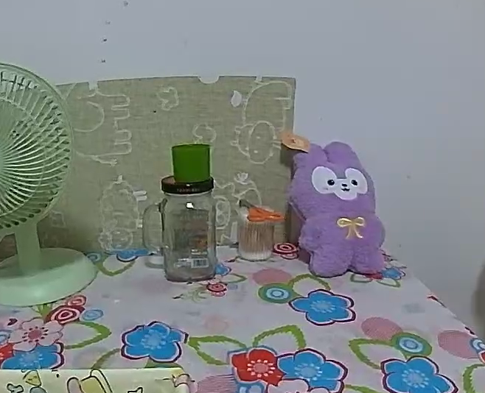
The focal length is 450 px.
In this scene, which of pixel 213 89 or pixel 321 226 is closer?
pixel 321 226

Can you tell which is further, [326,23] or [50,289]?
[326,23]

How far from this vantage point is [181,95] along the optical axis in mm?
714

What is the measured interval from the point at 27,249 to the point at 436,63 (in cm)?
75.9

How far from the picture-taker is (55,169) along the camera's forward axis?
0.509m

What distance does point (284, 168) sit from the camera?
2.526 ft

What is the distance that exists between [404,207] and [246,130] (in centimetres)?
33.3

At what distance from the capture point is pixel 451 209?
841 mm

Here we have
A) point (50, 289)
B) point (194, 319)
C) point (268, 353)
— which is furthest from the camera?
point (50, 289)

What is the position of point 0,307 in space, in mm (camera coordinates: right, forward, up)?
(-331, 545, -141)

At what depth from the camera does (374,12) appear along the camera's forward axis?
0.725m

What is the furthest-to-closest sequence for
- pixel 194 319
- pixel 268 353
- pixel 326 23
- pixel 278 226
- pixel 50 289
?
1. pixel 278 226
2. pixel 326 23
3. pixel 50 289
4. pixel 194 319
5. pixel 268 353

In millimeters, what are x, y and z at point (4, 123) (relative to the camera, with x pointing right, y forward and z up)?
(-264, 460, 94)

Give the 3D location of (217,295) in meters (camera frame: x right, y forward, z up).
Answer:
(-0.033, 0.591, -0.131)

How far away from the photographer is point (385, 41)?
0.740 meters

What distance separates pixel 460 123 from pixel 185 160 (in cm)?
54.0

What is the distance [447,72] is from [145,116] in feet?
1.803

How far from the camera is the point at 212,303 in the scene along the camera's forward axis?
57.0 cm

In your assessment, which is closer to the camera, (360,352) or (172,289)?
(360,352)

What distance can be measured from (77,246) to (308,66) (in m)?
0.495

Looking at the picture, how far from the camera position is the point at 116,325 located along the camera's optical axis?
0.510 meters

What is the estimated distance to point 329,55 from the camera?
0.733 metres

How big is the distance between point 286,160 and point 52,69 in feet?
1.355
